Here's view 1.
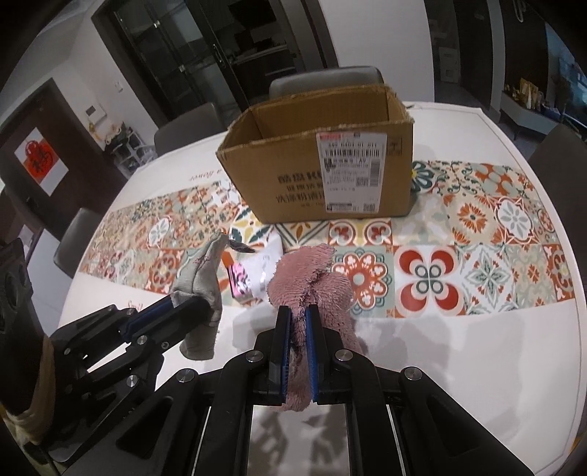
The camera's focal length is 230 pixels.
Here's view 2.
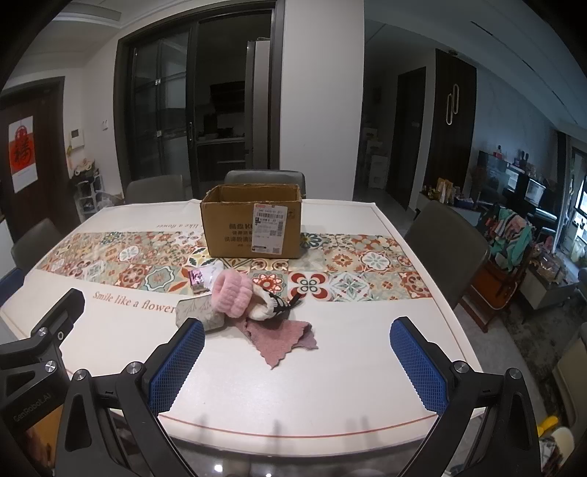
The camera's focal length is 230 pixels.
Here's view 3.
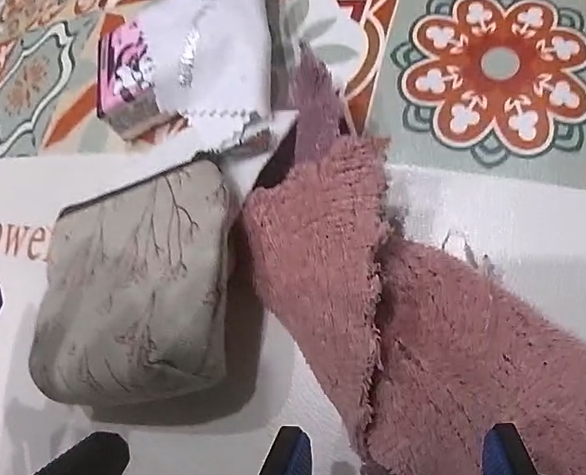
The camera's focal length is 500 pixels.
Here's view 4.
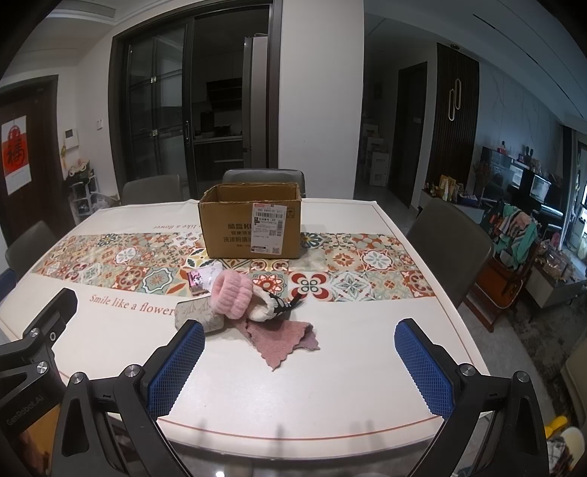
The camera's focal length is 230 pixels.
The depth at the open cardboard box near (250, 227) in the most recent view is 0.52 metres.
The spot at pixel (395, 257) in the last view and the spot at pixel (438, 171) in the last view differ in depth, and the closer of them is the spot at pixel (395, 257) in the last view.
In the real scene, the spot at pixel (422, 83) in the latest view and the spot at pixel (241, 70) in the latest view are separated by 2.68 metres, point to point.
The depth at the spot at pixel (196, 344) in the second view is 0.10 metres.
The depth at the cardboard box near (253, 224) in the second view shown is 0.51 metres.
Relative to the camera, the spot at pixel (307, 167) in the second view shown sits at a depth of 1.65 metres.
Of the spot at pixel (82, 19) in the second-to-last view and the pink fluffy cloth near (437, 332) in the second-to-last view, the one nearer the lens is the pink fluffy cloth near (437, 332) in the second-to-last view.
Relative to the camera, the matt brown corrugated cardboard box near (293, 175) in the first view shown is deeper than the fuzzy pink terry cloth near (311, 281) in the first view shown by 0.13 metres.
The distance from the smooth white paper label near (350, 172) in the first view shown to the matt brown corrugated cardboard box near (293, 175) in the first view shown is 0.07 metres.
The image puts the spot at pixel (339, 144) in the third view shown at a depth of 0.15 metres.
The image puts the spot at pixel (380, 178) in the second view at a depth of 3.59 metres.
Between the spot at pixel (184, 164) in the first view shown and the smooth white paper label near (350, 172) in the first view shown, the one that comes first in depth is the smooth white paper label near (350, 172) in the first view shown.
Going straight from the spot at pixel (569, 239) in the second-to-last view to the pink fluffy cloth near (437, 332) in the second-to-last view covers 0.05 metres.
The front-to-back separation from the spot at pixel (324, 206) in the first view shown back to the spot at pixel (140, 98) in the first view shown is 0.92 metres.
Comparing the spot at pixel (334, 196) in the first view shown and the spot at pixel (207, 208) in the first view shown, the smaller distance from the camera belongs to the spot at pixel (334, 196) in the first view shown.
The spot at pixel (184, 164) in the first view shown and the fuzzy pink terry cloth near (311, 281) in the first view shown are 0.70 metres apart.
